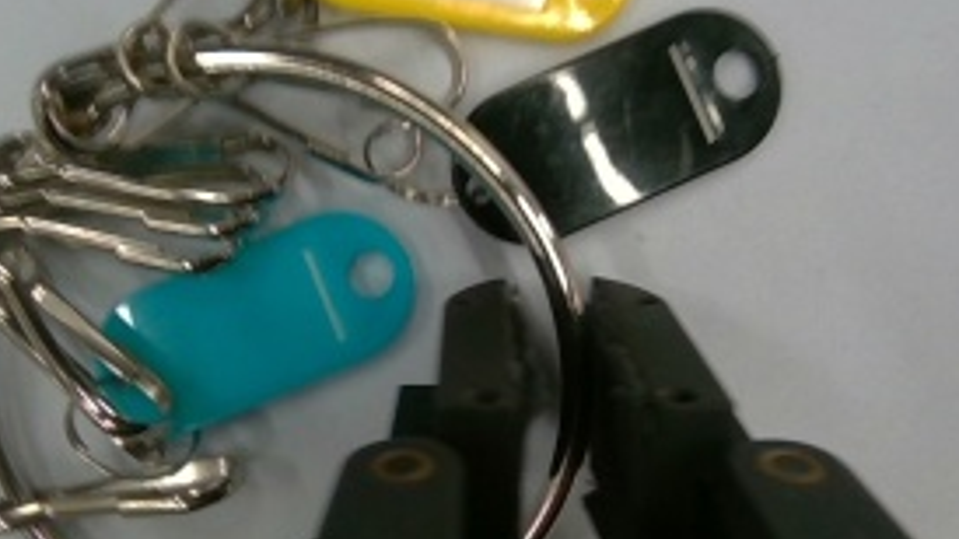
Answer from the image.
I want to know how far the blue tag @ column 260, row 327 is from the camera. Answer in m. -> Maybe 0.107 m.
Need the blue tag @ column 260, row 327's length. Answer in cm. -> It's 4.0 cm long.
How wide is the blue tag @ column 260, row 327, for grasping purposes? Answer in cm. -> About 2.1 cm.
